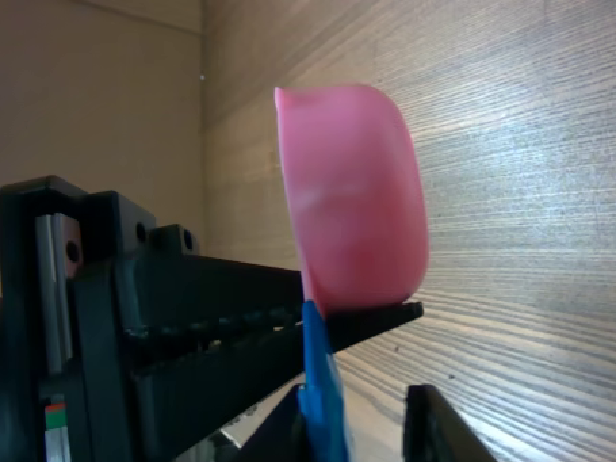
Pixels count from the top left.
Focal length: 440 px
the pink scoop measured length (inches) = 2.3
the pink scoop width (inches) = 1.4
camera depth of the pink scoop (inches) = 4.3
